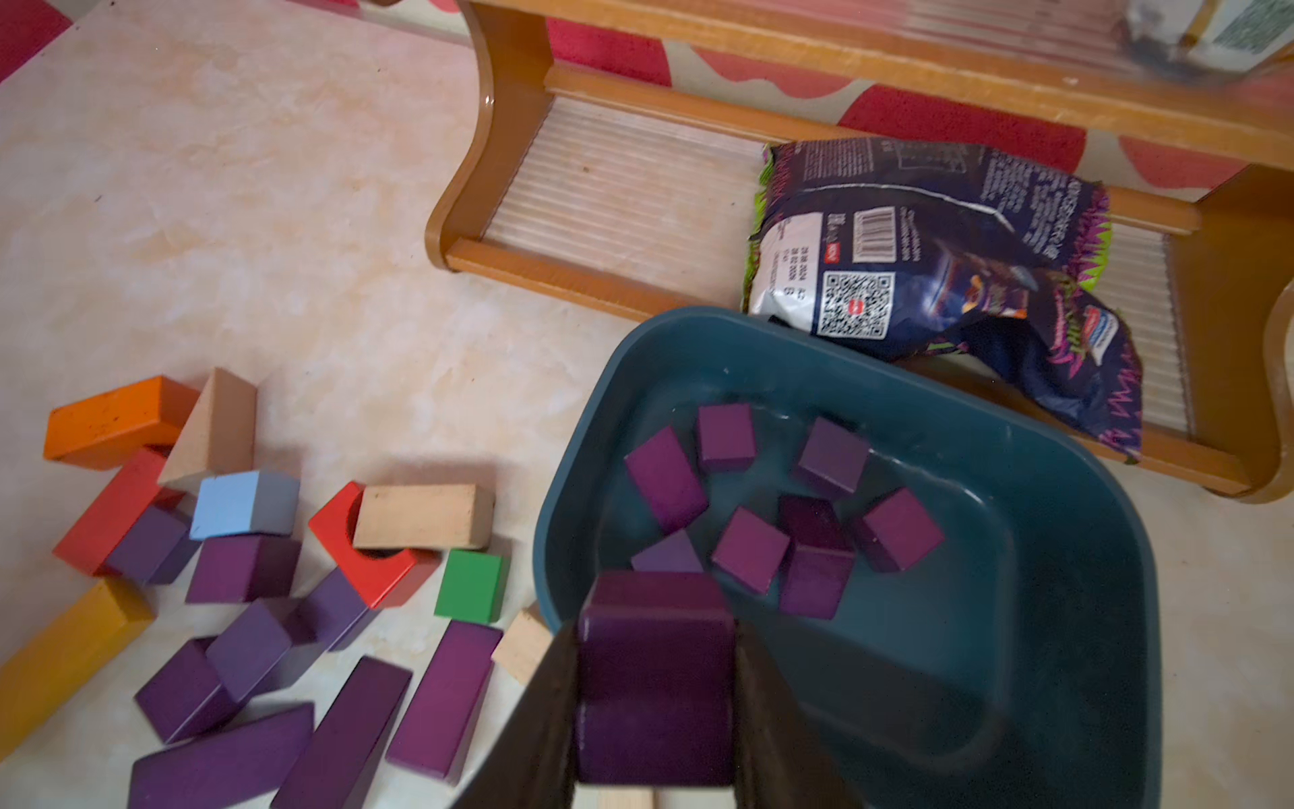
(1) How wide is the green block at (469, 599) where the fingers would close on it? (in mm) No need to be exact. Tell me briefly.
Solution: Edge to edge, the green block at (469, 599) spans 32mm.
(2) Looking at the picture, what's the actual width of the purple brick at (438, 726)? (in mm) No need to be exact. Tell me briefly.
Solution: The span of the purple brick at (438, 726) from edge to edge is 32mm.
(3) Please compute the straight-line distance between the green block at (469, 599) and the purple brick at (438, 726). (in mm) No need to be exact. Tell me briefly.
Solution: As the crow flies, the green block at (469, 599) to the purple brick at (438, 726) is 51mm.
